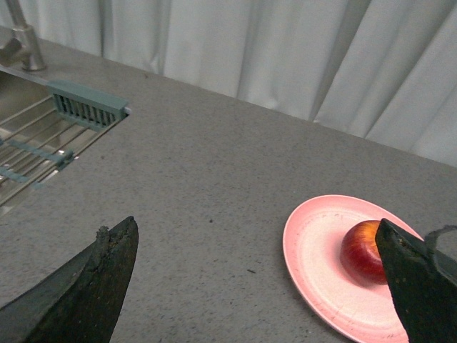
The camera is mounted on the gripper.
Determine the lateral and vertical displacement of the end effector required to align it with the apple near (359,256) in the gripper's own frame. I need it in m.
It's 0.151 metres right and 0.193 metres down in the gripper's frame.

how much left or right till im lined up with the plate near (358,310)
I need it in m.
Should be 0.152 metres right.

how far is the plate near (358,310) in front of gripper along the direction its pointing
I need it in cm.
That'd be 14.2 centimetres.

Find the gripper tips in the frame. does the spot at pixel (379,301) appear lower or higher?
In the frame, the spot at pixel (379,301) appears lower than the gripper tips.

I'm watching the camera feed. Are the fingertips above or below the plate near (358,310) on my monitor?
In the image, the fingertips are above the plate near (358,310).

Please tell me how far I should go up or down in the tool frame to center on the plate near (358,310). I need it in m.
Move 0.254 metres down.

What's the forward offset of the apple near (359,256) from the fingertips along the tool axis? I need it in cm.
About 17.2 centimetres along the axis.

